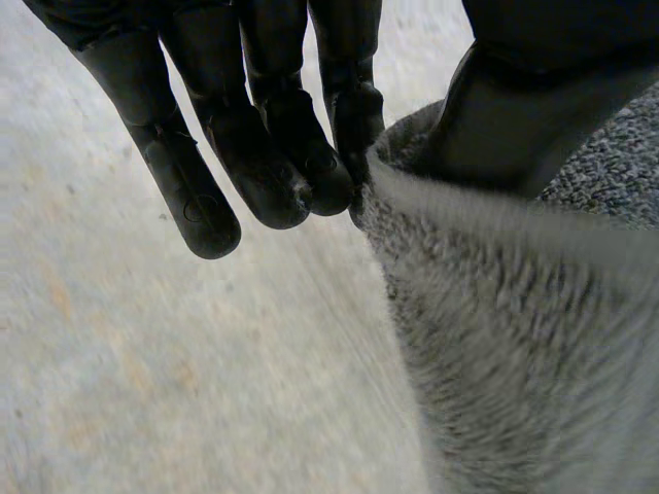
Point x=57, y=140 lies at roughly 0.636 m from the camera.
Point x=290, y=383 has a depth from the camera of 0.606 m.
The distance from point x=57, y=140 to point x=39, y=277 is 0.223 m.
